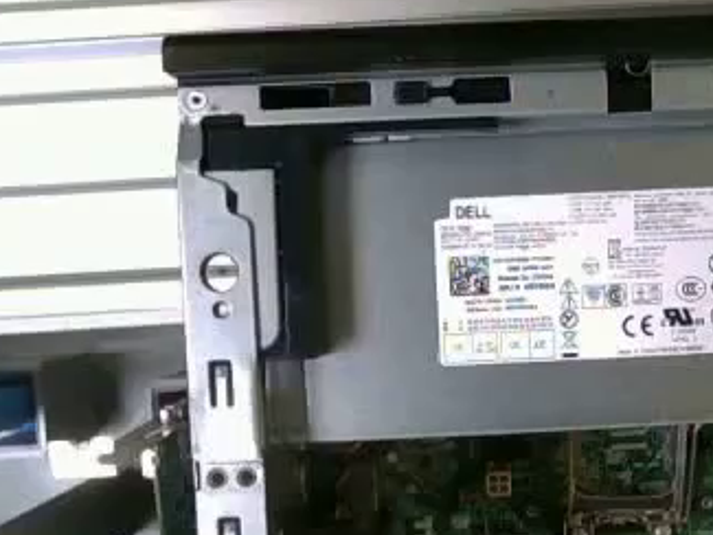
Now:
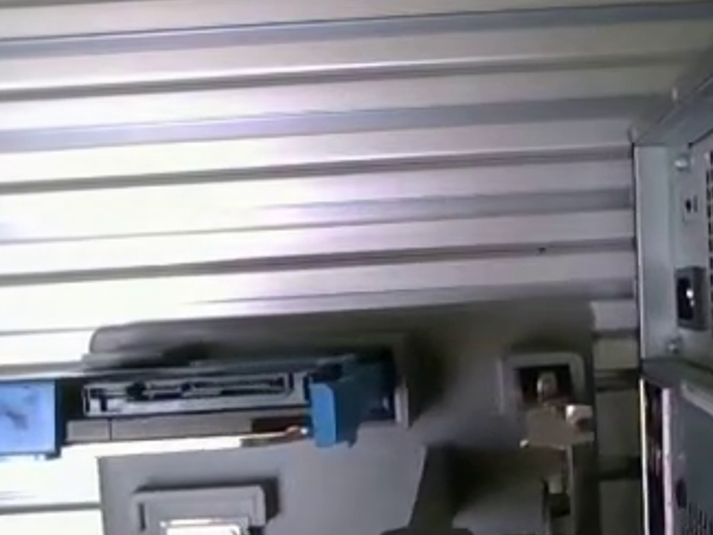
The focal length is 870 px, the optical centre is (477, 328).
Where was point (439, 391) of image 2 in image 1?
[108, 416]
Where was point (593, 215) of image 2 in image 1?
hidden
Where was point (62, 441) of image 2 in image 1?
out of view
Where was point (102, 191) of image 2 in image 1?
out of view
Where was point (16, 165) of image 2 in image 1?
out of view
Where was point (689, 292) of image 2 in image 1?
hidden
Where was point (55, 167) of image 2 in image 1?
out of view
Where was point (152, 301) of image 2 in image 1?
out of view
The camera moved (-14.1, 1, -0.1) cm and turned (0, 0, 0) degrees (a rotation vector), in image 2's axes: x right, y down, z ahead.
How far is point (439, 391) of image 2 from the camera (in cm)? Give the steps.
Same point in image 1: (108, 416)
Lens distortion: small
Corrected for the turn = (108, 416) rotated by (0, 0, 0) degrees = (108, 416)
Parallax in x = 108 - 439 = -331 px
Pixels from centre = 108 - 477 = -369 px
Depth = (focal length * move right - pixels from centre * move ahead) / parallax = (870 * (-14.1) - (-369) * (-0.1)) / (-331) = (-12267 - 36.9) / (-331) = -12303.9 / (-331) = 37.2 cm
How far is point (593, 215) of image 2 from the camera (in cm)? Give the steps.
Same point in image 1: hidden, so can't triangulate
Depth ~ 37.5 cm
